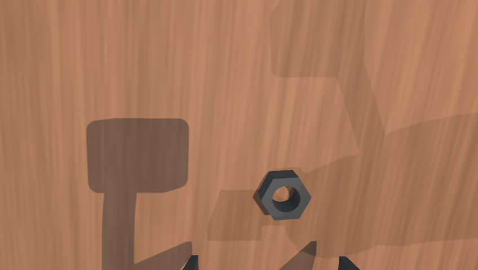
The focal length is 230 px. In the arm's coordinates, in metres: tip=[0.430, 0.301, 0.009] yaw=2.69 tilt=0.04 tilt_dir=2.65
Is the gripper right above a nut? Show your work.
Nut: pixel (288, 205)
Where the gripper would land: (262, 235)
Gap right in the image ~ 0.015 m
Gap up in the image ~ 0.025 m
Image right, in the arm's axes = (cos(yaw), sin(yaw)) = (cos(2.69), sin(2.69)) = (-0.900, 0.436)
Image up, in the arm's axes = (-sin(yaw), cos(yaw)) = (-0.436, -0.900)
Move = gap right * image right + gap up * image up = 0.015 * (-0.900, 0.436) + 0.025 * (-0.436, -0.900) = (-0.024, -0.016) m
Goal = tip + move = (0.430, 0.301) + (-0.024, -0.016) = (0.406, 0.285) m
Distance to move = sqrt((-0.024)**2 + (-0.016)**2) = 0.029 m
Lined up (within 0.02 m)? 0.029 >= 0.02, so no
